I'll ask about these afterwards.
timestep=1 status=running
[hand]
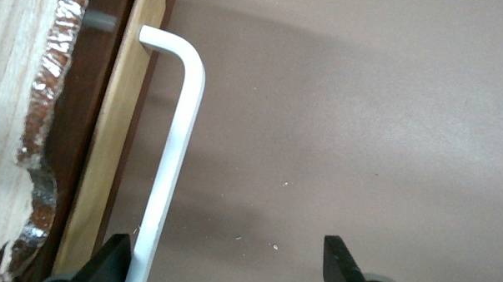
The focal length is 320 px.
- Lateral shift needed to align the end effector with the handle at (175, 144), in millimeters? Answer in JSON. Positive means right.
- {"right_mm": -20}
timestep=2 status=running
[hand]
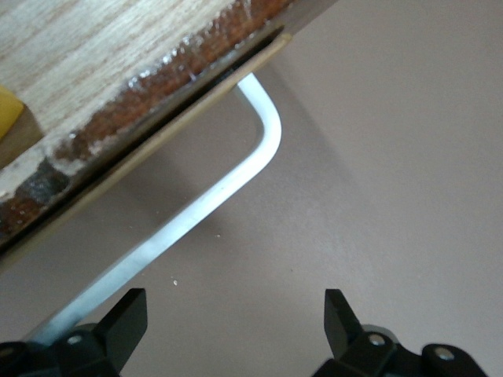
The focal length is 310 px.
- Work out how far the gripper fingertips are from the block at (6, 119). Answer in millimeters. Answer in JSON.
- {"answer_mm": 177}
